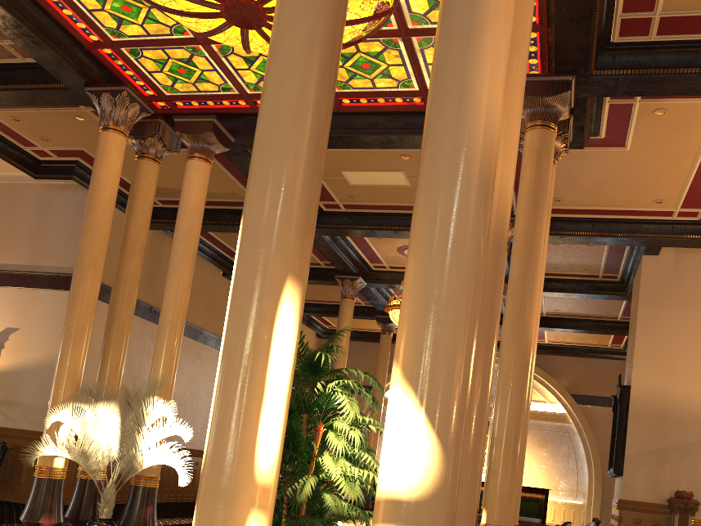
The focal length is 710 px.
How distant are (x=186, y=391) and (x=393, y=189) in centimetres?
797

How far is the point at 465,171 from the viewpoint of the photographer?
123 inches

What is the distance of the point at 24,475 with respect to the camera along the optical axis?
12900mm

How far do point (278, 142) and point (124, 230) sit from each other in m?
7.58

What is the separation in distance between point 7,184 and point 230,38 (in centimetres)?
879

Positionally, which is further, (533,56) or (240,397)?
(533,56)

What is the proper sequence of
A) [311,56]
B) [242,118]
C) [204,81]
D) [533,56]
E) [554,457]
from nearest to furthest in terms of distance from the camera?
[311,56]
[533,56]
[204,81]
[242,118]
[554,457]

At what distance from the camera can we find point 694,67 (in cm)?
788

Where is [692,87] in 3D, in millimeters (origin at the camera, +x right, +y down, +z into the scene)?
(3750, -1910, 8106)

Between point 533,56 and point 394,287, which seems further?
point 394,287

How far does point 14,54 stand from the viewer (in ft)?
33.4

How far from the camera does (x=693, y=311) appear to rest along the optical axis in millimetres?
12733

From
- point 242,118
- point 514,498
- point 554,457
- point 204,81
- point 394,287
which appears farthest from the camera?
point 554,457

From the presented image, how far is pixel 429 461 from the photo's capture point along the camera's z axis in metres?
2.78

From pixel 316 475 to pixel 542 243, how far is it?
5026mm

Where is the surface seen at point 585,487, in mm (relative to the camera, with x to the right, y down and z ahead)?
(7852, 7341, 22276)

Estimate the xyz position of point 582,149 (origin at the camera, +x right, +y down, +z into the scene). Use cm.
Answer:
(310, -150, 978)

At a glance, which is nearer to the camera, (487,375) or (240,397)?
(240,397)

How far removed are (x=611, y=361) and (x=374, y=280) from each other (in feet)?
34.1

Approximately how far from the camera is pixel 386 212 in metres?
13.8

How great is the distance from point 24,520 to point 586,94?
836cm

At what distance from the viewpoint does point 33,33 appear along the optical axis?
9.09 meters

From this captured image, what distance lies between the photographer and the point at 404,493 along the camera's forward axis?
2.76 metres
